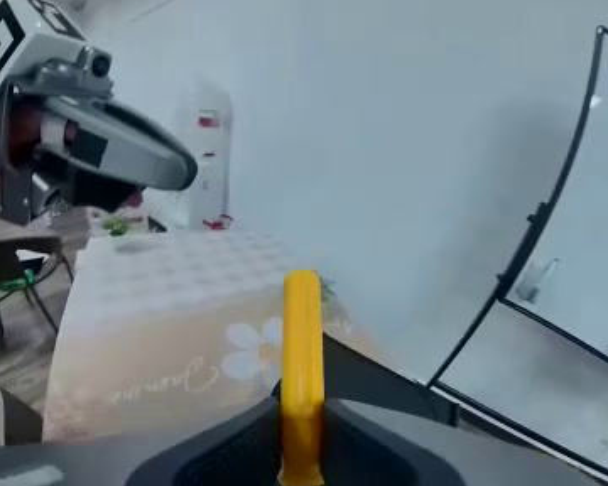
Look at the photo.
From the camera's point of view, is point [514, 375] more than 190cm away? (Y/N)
N.
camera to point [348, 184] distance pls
From the viewpoint of this photo, point [348, 184] is 114.2cm away.
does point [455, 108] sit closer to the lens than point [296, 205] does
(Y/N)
Y.
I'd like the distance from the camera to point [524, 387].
From the look of it, point [524, 387] is 76.1cm from the camera.
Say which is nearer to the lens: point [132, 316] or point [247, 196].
Of point [247, 196] and point [132, 316], the one nearer the lens is point [132, 316].
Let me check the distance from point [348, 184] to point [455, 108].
In the real scene, point [348, 184] and point [455, 108] are separated by 53.5cm, point to point.
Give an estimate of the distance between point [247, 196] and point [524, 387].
The actual distance between point [247, 196] and point [524, 387] is close to 174.8cm.
